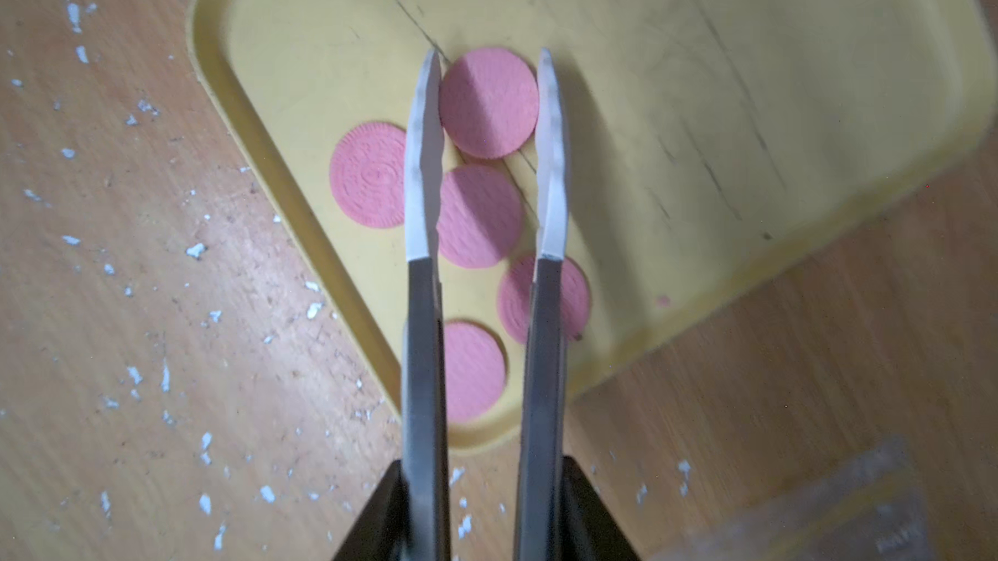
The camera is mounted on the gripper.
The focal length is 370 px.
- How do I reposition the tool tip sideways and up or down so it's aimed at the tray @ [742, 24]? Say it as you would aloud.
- Twelve centimetres to the right, ten centimetres up
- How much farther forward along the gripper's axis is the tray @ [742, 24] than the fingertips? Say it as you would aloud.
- Thirteen centimetres
